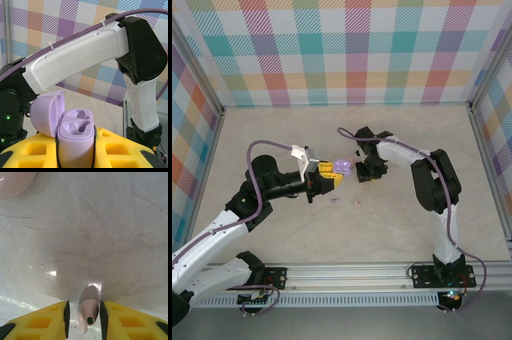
I need to know which of point <166, 112> and point <41, 145> is farther from the camera.
Answer:
Point <166, 112>.
Going by depth from the camera, is point <55, 122> the nearer one relative to point <127, 82>? Yes or no?
Answer:
Yes.
How far does the open lilac plastic charging case at <76, 131> lie from the point of view of this shot?
Answer:
0.09 m.
Which lies at a shorter distance from the camera: point <87, 84> or point <94, 5>?
Answer:
Point <94, 5>.
